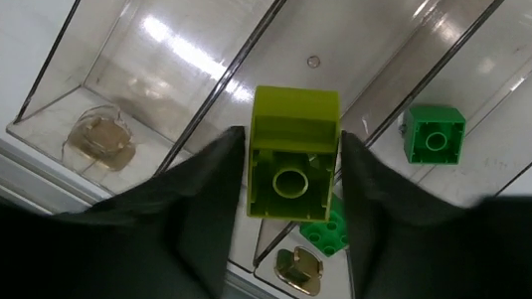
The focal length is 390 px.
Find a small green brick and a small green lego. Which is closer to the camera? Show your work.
Small green brick: at (329, 236), depth: about 27.4 cm
Small green lego: at (436, 129), depth: about 24.1 cm
Comparison: 24.1 < 27.4
Closer: small green lego
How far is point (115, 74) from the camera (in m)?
0.260
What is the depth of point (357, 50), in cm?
24.6
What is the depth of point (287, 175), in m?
0.145
